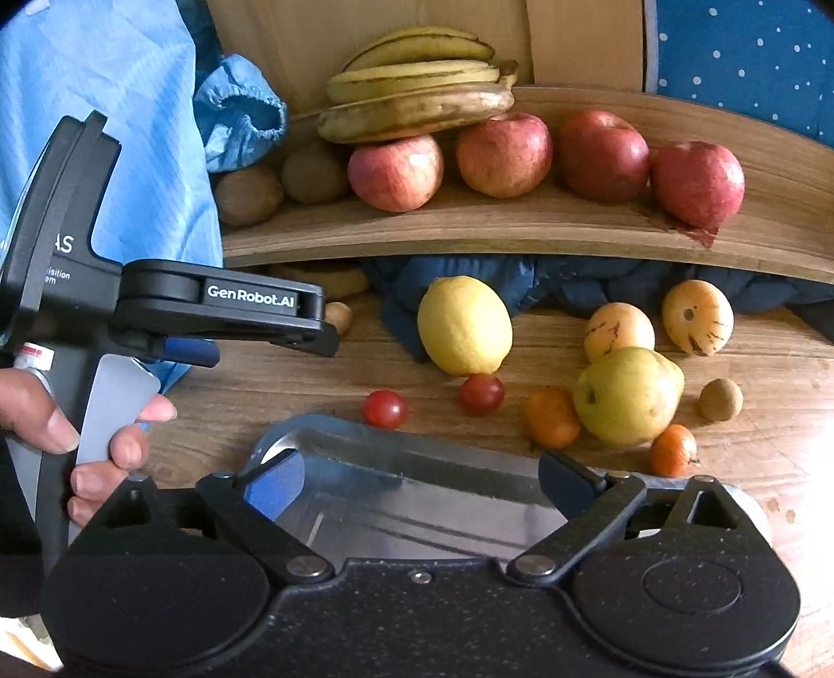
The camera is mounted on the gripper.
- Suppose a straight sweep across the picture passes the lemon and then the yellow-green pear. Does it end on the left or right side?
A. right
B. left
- A
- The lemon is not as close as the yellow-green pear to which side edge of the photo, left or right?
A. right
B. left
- A
